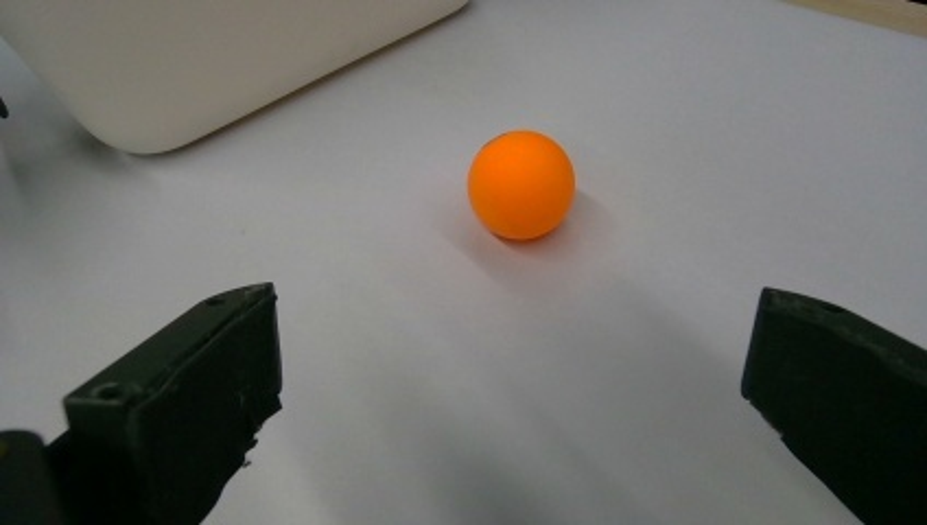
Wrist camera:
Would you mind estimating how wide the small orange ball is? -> Looks like 3.9 cm.
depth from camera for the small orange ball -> Around 16.4 cm.
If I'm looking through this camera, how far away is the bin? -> The bin sits about 21.9 cm away.
